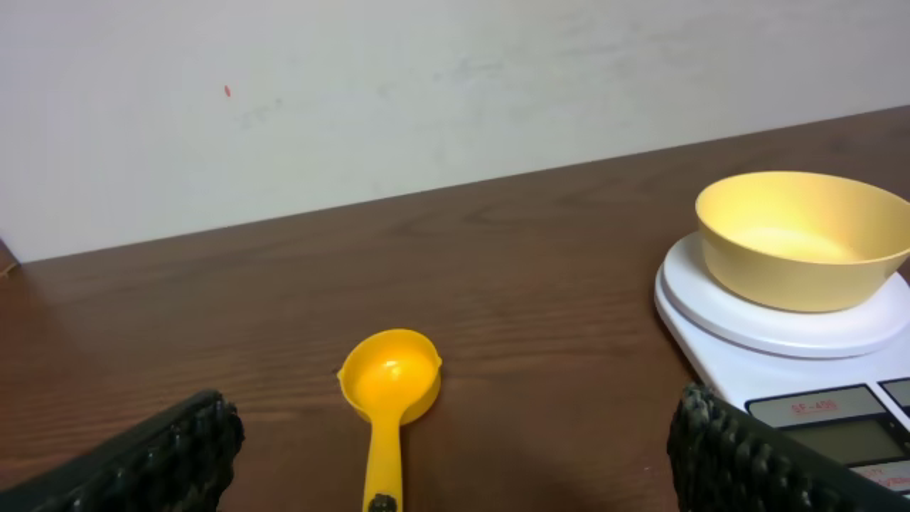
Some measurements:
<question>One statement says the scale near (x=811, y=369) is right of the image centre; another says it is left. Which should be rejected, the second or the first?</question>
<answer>the second</answer>
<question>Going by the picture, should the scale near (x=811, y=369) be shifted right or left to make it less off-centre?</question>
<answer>left</answer>
